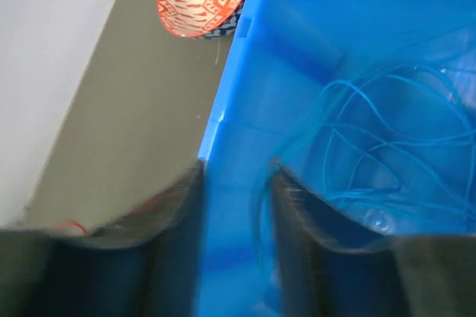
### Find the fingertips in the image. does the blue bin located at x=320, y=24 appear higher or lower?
higher

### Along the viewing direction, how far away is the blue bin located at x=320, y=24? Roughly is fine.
210 millimetres

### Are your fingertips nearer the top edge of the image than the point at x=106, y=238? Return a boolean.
true

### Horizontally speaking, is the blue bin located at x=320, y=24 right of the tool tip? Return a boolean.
true

